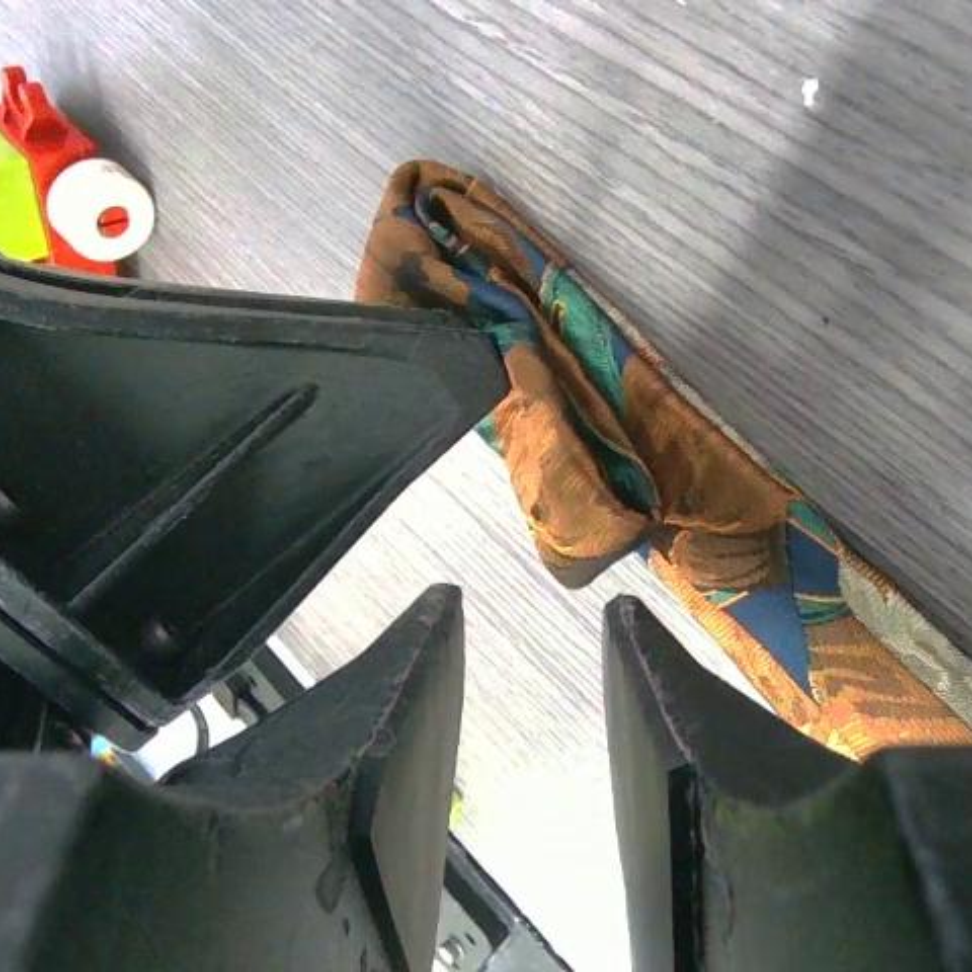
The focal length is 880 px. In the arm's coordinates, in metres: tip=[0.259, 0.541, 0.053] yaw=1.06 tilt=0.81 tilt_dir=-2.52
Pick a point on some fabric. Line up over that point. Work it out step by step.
Fabric: at (638, 480)
Spot straight below the gripper: (585, 566)
Error right in the image: about 0.005 m
Error up in the image: about 0.016 m
Image right, in the arm's axes = (cos(yaw), sin(yaw)) = (cos(1.06), sin(1.06)) = (0.489, 0.872)
Image up, in the arm's axes = (-sin(yaw), cos(yaw)) = (-0.872, 0.489)
Move = error right * image right + error up * image up = 0.005 * (0.489, 0.872) + 0.016 * (-0.872, 0.489) = (-0.012, 0.012) m
Goal = tip + move = (0.259, 0.541) + (-0.012, 0.012) = (0.247, 0.553) m
Length of the move = sqrt((-0.012)^2 + 0.012^2) = 0.017 m
Lined up already (within 0.02 m)? 0.017 < 0.02, so yes
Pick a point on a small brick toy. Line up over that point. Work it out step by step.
Small brick toy: at (43, 201)
Spot straight below the gripper: (585, 566)
Error right in the image: about -0.199 m
Error up in the image: about 0.034 m
Image right, in the arm's axes = (cos(yaw), sin(yaw)) = (cos(1.06), sin(1.06)) = (0.489, 0.872)
Image up, in the arm's axes = (-sin(yaw), cos(yaw)) = (-0.872, 0.489)
Move = error right * image right + error up * image up = -0.199 * (0.489, 0.872) + 0.034 * (-0.872, 0.489) = (-0.127, -0.157) m
Goal = tip + move = (0.259, 0.541) + (-0.127, -0.157) = (0.132, 0.384) m
Length of the move = sqrt((-0.127)^2 + (-0.157)^2) = 0.202 m
Lined up already (within 0.02 m)? 0.202 >= 0.02, so no
